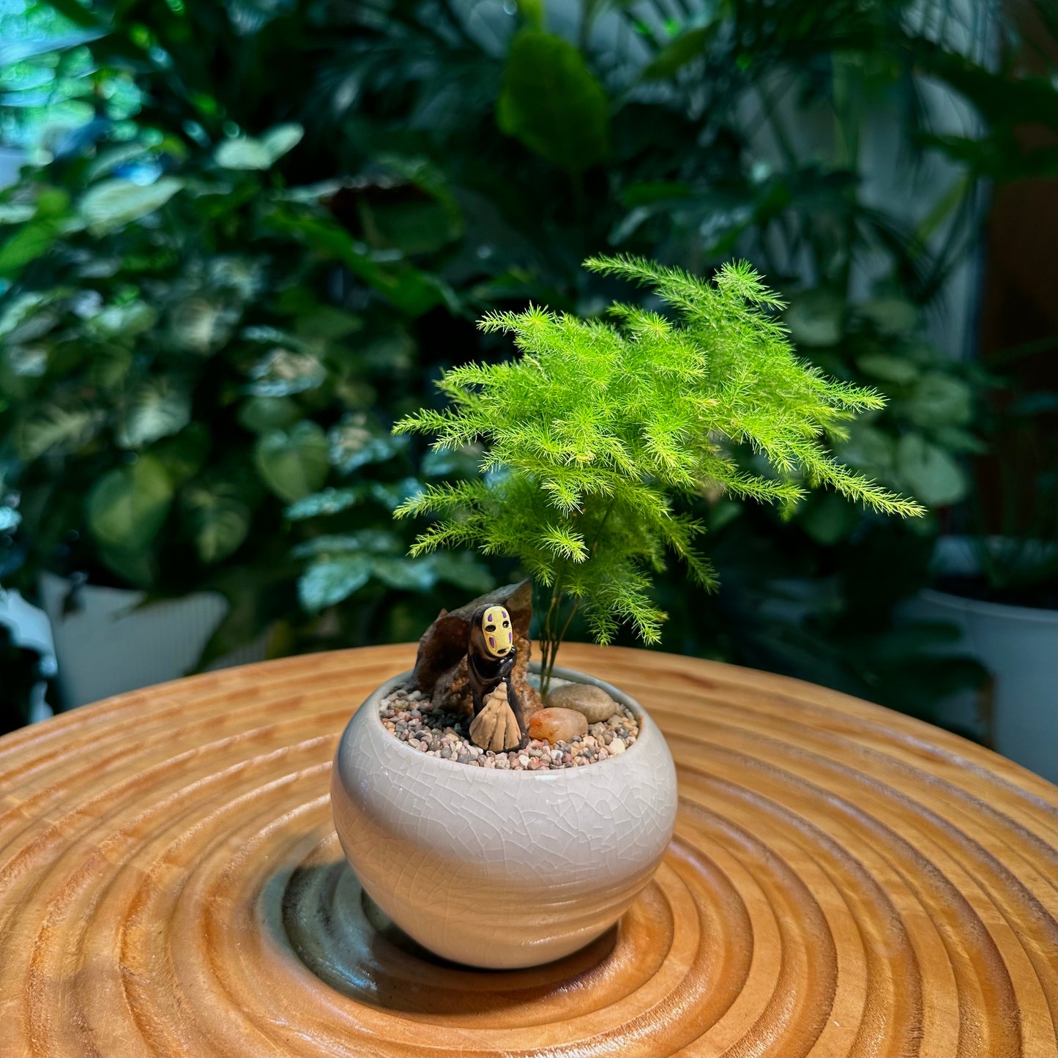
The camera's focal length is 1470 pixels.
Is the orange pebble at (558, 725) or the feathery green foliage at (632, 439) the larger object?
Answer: feathery green foliage
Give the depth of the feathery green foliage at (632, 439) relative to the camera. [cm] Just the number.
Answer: 44.0
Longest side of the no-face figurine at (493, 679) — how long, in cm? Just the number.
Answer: 4.3
